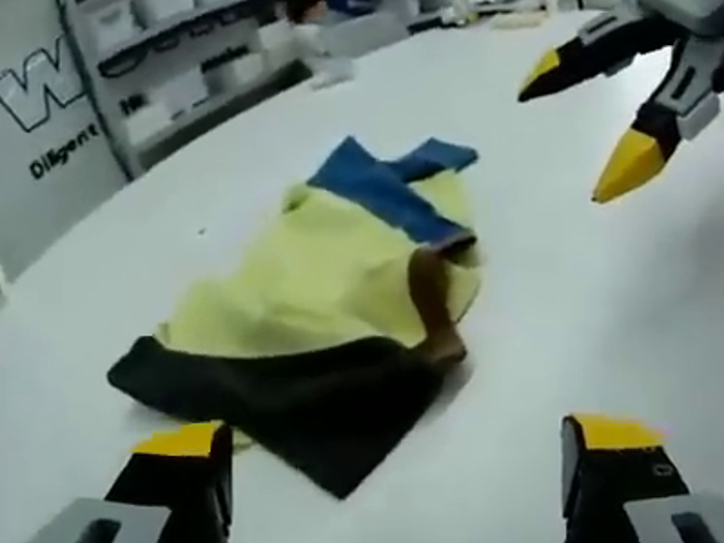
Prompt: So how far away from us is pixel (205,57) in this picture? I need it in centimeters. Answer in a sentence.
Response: Pixel (205,57) appears at a camera distance of 229.2cm.

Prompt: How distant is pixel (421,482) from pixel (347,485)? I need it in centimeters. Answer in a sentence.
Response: Measured in 3D, the distance from pixel (347,485) to pixel (421,482) is 3.8cm.

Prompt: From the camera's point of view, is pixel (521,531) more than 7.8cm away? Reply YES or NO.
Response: YES

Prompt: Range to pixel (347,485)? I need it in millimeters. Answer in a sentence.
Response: Relative to the camera, pixel (347,485) sits at a depth of 175mm.

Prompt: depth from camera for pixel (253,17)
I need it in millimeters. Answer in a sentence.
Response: Seen from the camera, pixel (253,17) lies at a depth of 2419mm.

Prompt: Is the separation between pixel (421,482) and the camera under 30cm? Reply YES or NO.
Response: YES

